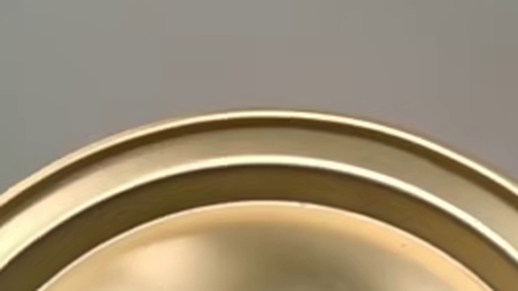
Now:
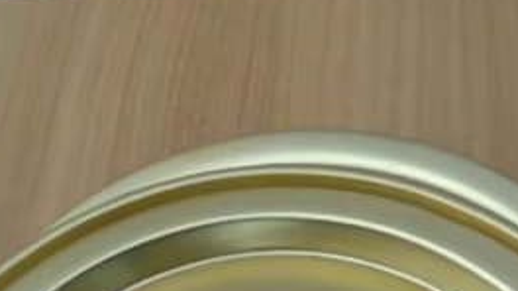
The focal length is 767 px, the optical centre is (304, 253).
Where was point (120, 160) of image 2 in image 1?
out of view
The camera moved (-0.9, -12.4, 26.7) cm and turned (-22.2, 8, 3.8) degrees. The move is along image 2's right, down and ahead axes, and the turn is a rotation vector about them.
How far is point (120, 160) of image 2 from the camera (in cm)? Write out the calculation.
In image 1: out of view, so can't triangulate
Depth ≈ 27.2 cm
